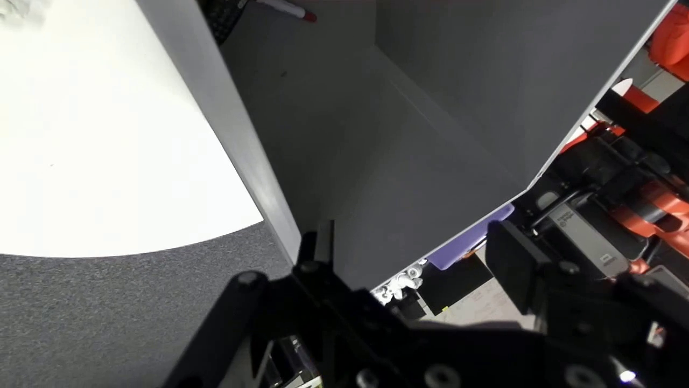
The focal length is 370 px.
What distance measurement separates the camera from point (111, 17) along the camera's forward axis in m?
0.481

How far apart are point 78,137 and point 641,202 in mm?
1810

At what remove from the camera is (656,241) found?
1513mm

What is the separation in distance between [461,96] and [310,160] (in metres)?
0.276

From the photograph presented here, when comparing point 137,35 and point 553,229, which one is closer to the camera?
point 137,35

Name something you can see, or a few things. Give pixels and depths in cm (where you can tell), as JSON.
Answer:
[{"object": "grey bin", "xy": [377, 151], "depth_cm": 64.8}, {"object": "white pen", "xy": [288, 8]}]

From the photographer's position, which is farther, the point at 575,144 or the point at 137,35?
the point at 575,144

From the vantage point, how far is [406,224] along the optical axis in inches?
22.77

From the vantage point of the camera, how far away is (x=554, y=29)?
41.1 cm

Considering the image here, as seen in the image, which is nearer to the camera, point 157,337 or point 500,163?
point 500,163

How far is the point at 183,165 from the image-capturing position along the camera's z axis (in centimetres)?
74.2

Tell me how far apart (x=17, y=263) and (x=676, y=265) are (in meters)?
2.827

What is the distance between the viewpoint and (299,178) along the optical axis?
0.634 m

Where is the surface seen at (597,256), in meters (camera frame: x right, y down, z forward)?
(1.091, 0.265, 1.556)

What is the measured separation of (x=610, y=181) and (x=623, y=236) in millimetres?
232

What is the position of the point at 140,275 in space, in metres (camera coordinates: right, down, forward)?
(-1.223, 0.502, 2.269)

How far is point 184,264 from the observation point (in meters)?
2.452

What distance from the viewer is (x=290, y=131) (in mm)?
682
